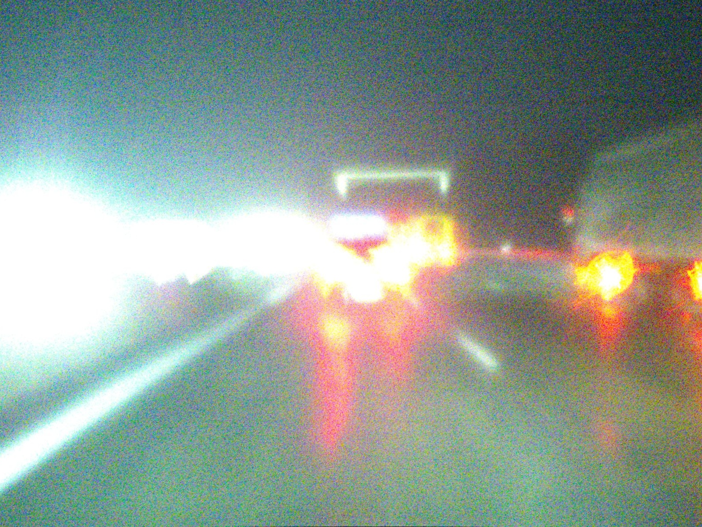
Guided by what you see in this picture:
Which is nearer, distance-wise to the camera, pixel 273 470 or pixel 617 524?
pixel 617 524

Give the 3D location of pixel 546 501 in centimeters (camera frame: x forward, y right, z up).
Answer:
(901, 117, -141)

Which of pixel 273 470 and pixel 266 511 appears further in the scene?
pixel 273 470

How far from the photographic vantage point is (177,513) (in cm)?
856

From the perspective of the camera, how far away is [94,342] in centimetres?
1820

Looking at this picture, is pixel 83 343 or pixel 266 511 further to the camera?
pixel 83 343

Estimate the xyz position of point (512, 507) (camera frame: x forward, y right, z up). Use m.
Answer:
(8.91, 0.96, -1.44)

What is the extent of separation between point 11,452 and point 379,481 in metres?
2.56

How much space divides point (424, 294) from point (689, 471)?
68.8 feet

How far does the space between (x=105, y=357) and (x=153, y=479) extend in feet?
28.8

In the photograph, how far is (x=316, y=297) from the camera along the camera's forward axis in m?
30.9

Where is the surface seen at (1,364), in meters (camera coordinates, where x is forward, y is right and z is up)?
(13.66, -3.17, -0.91)

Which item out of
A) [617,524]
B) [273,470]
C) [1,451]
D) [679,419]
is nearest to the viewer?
[617,524]

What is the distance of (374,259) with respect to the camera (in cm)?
3083

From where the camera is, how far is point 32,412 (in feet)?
43.0

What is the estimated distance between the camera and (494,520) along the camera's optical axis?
853cm

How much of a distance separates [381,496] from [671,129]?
18.8 meters

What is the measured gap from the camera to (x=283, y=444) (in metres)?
11.1

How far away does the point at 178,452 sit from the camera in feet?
35.4

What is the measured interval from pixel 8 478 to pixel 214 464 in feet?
4.70

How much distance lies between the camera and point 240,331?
26.2m

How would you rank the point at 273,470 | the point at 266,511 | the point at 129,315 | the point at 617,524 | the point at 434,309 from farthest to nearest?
1. the point at 434,309
2. the point at 129,315
3. the point at 273,470
4. the point at 266,511
5. the point at 617,524

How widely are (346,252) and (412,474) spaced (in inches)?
833
